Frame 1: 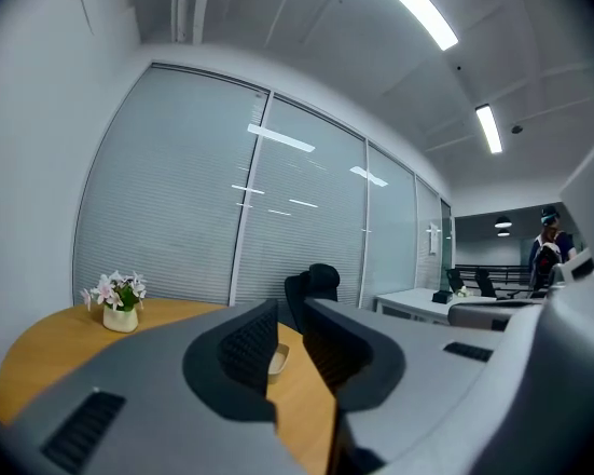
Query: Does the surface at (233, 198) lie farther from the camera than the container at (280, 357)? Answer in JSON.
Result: {"result": true}
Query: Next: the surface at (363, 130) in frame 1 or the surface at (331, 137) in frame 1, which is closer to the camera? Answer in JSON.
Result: {"result": "surface at (331, 137) in frame 1"}
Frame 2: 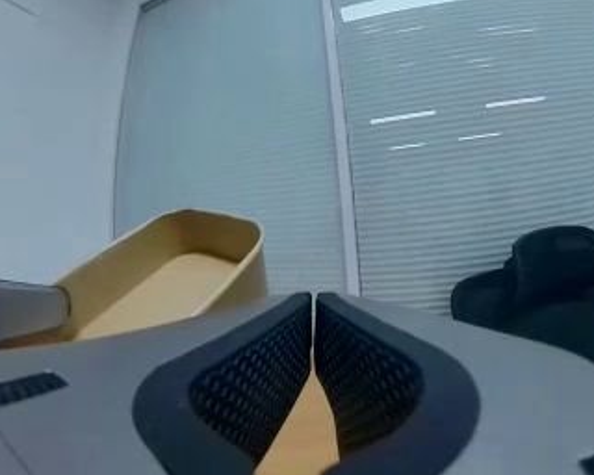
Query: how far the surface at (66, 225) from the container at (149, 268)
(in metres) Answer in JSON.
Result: {"result_m": 1.189}
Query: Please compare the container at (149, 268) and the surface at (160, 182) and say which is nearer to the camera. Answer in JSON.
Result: {"result": "container at (149, 268)"}
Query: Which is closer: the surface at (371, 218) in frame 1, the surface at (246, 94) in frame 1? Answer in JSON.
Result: {"result": "surface at (246, 94) in frame 1"}
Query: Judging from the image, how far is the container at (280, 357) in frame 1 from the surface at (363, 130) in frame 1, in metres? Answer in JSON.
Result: {"result_m": 2.035}
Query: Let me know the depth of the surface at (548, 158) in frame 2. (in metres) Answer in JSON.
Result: {"result_m": 0.609}
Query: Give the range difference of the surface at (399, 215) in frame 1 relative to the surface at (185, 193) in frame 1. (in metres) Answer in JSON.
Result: {"result_m": 0.913}
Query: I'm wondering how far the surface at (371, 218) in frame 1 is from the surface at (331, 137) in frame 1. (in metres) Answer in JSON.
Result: {"result_m": 0.842}
